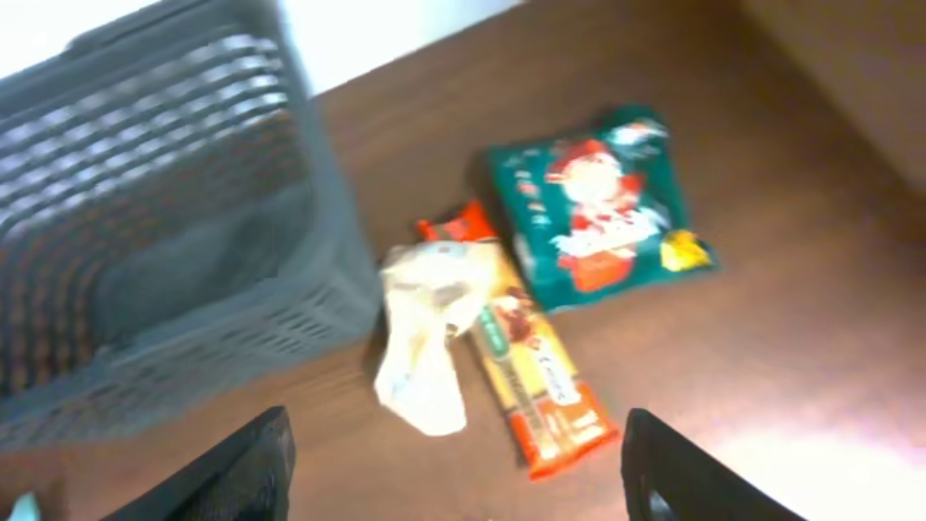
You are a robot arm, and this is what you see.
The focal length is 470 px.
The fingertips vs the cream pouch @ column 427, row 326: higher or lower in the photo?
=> The fingertips are lower in the photo.
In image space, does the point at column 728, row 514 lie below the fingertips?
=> Yes.
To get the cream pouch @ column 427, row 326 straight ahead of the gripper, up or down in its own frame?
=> To aim directly at the cream pouch @ column 427, row 326, the end effector must shift, in its own frame, down.
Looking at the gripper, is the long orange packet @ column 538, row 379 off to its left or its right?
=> Compared with the jaws, the long orange packet @ column 538, row 379 is off to the right.
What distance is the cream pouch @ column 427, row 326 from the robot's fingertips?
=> The cream pouch @ column 427, row 326 sits 40.5 centimeters from the gripper's fingertips.
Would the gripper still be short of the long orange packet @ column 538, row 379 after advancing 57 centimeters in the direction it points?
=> No.
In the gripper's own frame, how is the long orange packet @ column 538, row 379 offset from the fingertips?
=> In the end effector's own frame, reaching the long orange packet @ column 538, row 379 takes a move of 8.1 centimeters to the right, 24.4 centimeters down and 31.9 centimeters forward.
